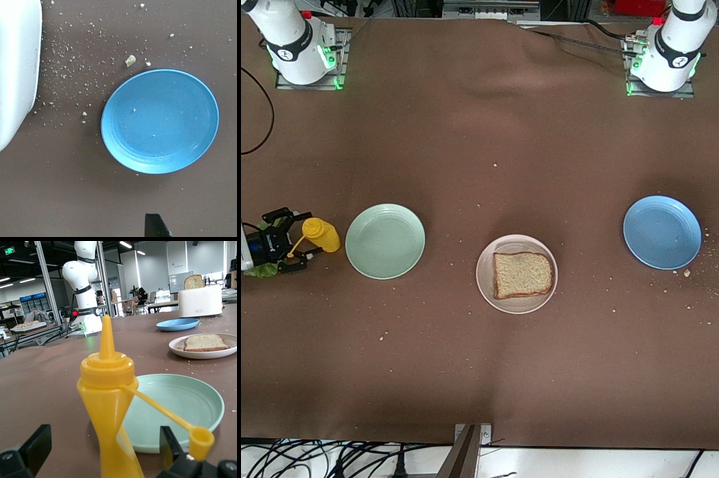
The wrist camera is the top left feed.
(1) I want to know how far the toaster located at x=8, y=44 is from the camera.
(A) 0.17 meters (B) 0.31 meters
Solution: B
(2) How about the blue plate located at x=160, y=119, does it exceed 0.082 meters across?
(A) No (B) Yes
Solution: B
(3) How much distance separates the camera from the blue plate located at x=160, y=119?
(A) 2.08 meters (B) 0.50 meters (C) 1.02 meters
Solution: B
